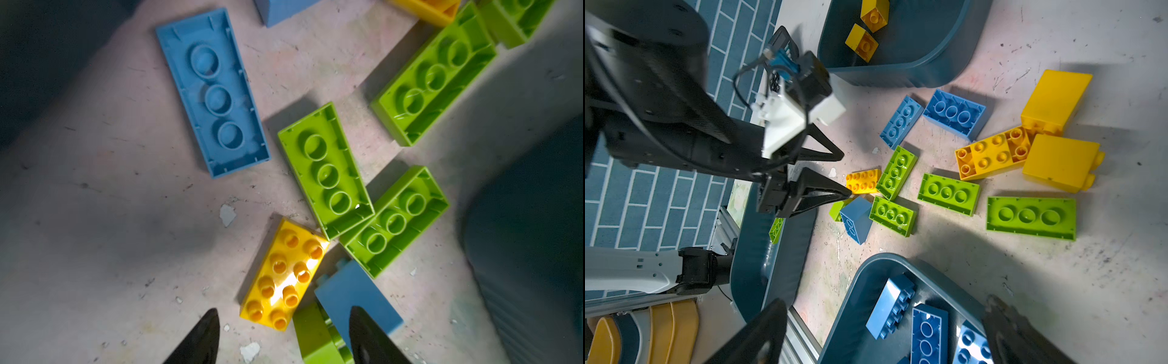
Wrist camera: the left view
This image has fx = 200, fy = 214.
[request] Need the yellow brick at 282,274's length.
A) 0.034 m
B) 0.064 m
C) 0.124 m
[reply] B
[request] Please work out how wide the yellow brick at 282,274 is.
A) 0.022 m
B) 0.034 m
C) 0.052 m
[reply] B
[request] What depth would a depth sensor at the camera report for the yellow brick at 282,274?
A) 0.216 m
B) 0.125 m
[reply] B
